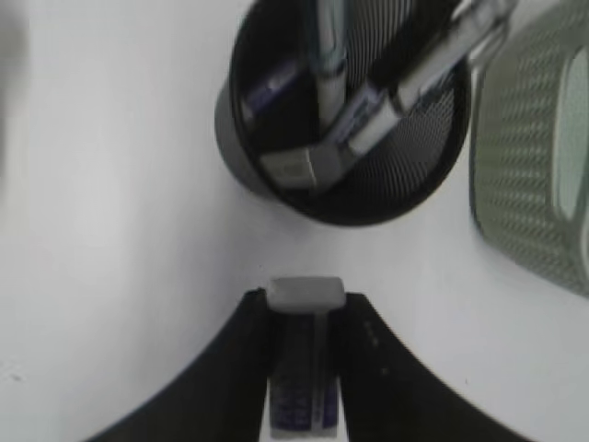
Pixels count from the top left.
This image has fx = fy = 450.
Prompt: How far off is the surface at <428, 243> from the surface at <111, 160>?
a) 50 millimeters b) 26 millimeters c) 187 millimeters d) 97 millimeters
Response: c

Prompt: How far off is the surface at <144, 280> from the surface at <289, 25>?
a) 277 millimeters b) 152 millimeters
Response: b

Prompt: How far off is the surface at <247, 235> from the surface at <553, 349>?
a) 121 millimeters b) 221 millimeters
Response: b

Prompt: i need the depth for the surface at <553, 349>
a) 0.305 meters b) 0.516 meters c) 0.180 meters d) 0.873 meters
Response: a

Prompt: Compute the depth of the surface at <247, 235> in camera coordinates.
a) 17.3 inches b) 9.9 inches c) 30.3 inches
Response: b

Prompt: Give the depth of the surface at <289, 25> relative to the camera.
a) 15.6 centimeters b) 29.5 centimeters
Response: a

